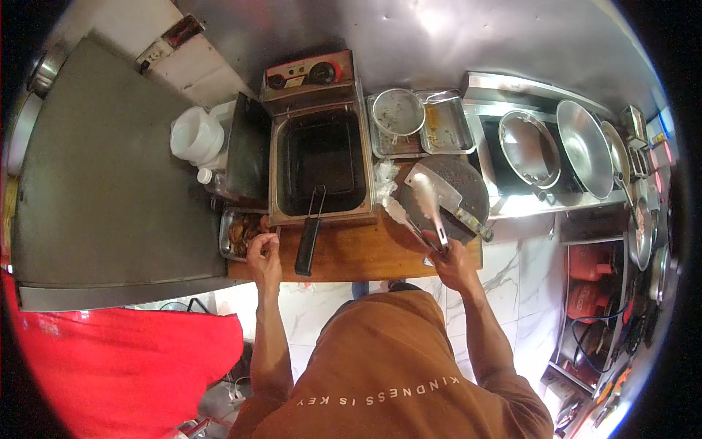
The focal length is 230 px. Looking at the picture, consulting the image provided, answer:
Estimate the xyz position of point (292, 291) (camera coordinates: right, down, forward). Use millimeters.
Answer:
(-326, 502, 1436)

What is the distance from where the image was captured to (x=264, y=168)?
2.191 ft

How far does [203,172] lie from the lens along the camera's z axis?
0.504 m

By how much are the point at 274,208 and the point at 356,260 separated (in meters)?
0.296

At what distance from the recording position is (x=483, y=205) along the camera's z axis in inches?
22.85

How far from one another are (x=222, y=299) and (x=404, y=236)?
1581 mm

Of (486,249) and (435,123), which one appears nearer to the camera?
(435,123)

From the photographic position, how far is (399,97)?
0.688 metres

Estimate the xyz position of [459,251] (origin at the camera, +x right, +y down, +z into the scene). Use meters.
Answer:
(0.220, 0.064, 0.374)

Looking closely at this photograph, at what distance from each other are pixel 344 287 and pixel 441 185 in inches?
41.55

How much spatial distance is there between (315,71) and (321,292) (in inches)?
49.95

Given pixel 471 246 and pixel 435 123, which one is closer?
pixel 471 246

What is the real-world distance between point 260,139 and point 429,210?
55.0 centimetres

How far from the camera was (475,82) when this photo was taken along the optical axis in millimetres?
538

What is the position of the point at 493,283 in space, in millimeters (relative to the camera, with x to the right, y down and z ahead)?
(1048, 457, 1243)

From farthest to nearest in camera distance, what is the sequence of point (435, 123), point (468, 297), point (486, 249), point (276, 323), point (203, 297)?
1. point (203, 297)
2. point (486, 249)
3. point (435, 123)
4. point (276, 323)
5. point (468, 297)

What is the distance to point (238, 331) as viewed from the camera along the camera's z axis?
85.3 centimetres

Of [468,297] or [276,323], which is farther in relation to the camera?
[276,323]

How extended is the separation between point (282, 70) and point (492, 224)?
1522 mm

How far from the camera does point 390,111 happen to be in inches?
27.66

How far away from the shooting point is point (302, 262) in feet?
1.665

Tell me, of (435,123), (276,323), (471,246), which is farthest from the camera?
(435,123)

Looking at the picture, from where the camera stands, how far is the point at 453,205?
0.584m
